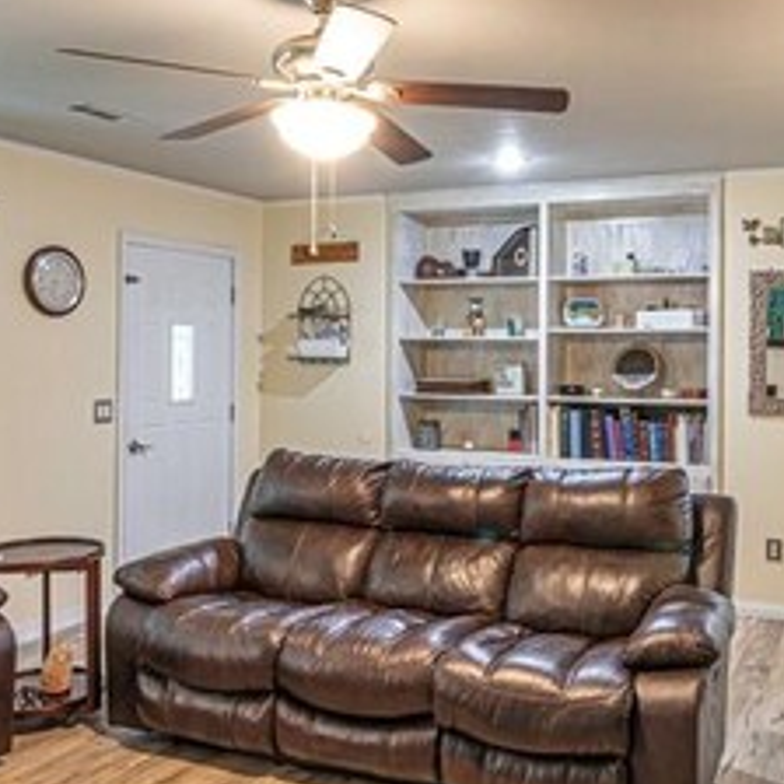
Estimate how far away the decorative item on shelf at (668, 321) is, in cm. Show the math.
Edge pixels: (634, 320), (701, 320)
Actual size ≈ 38.4 cm
Size in pixels = 701 − 634 = 67 px
Focal length ≈ 990 px
Depth = focal length × actual size / size in pixels = 990 × 38.4 / 67 = 567.4 cm
